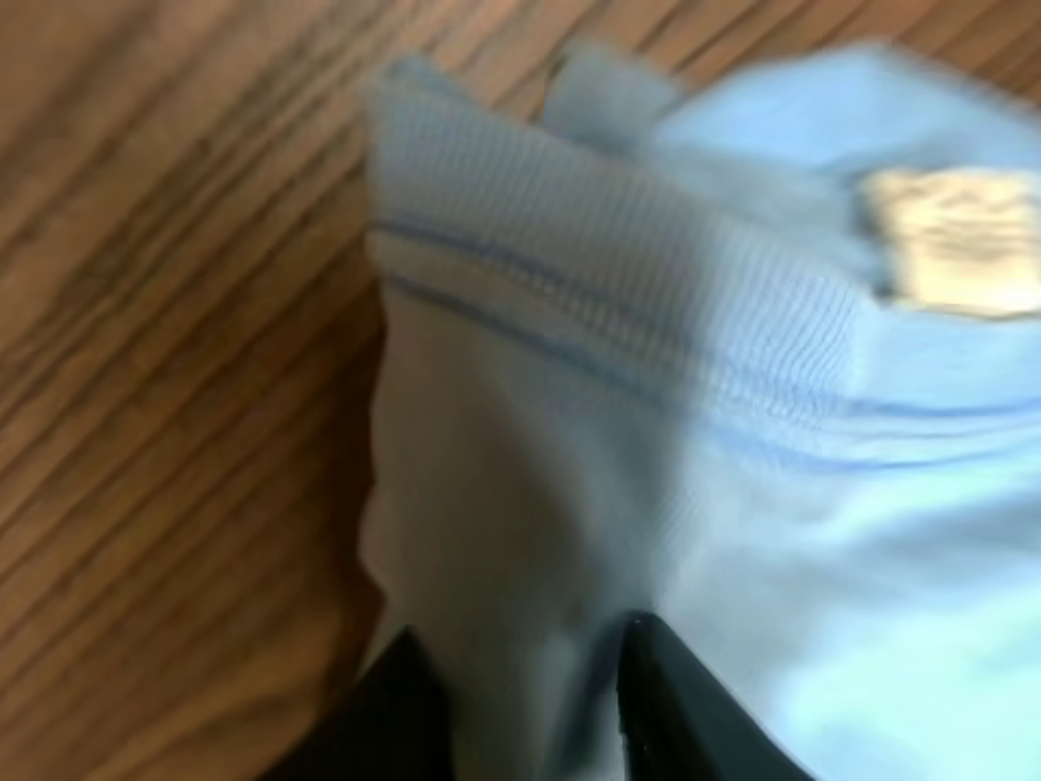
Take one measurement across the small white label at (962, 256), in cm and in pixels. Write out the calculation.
True span: about 2.8 cm
Opposite edges: (962, 170), (962, 313)
Apparent span = 313 - 170 = 143 px
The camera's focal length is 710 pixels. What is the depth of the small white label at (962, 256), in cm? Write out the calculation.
Depth = focal length * true span / apparent span = 710 * 2.8 / 143 = 13.9 cm
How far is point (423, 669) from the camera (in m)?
0.074
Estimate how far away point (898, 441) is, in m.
0.140
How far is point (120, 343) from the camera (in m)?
0.129
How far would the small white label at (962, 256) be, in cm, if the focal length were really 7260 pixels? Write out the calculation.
Depth = focal length * true span / apparent span = 7260 * 2.8 / 143 = 142.2 cm
